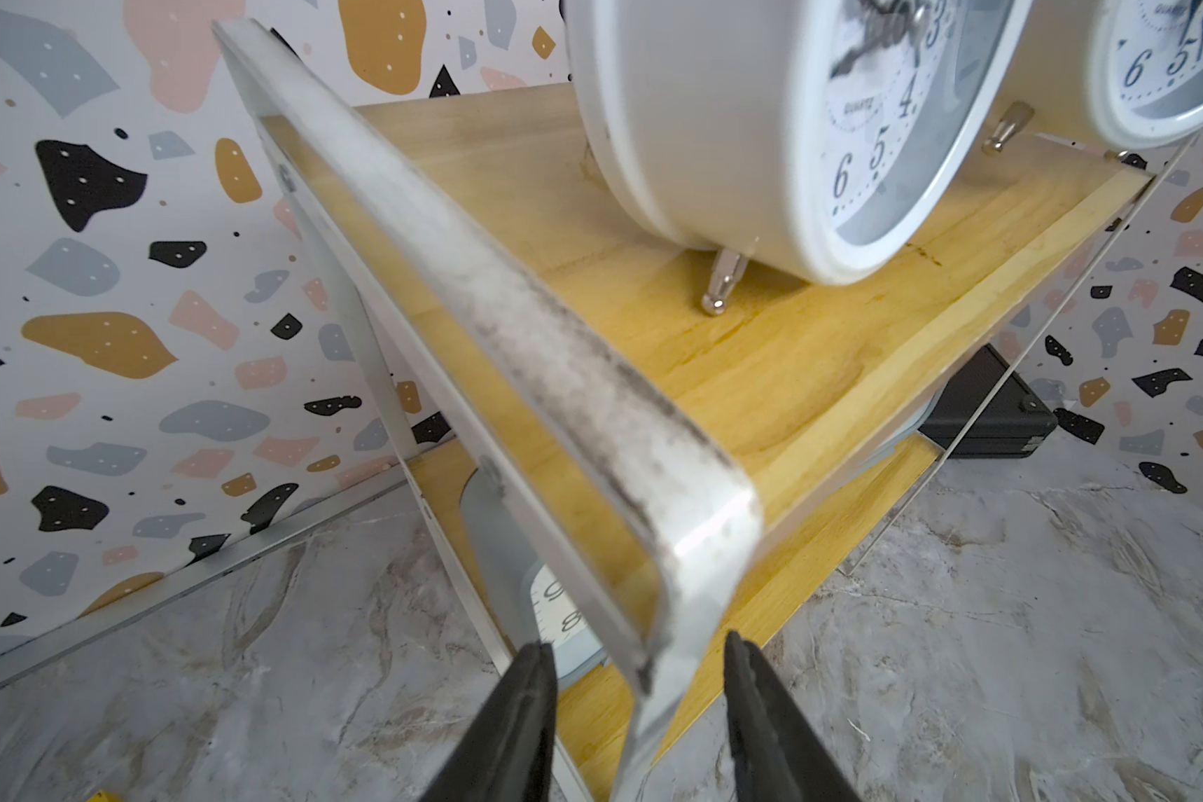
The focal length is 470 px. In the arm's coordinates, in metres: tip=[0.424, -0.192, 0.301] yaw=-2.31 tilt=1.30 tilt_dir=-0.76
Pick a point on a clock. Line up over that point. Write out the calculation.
Clock: at (783, 91)
Going straight down, the gripper lands at: (643, 665)
Gap right in the picture ≈ 0.012 m
Gap up in the picture ≈ 0.035 m
Picture right, in the arm's axes = (cos(yaw), sin(yaw)) = (cos(-2.31), sin(-2.31)) = (-0.674, -0.739)
Picture up, in the arm's axes = (-sin(yaw), cos(yaw)) = (0.739, -0.674)
Move = gap right × picture right + gap up × picture up = 0.012 × (-0.674, -0.739) + 0.035 × (0.739, -0.674) = (0.018, -0.032) m
Goal = tip + move = (0.424, -0.192) + (0.018, -0.032) = (0.442, -0.224) m
Distance to move = √(0.018² + (-0.032)²) = 0.037 m
Already lined up (within 0.02 m)? 0.037 ≥ 0.02, so no
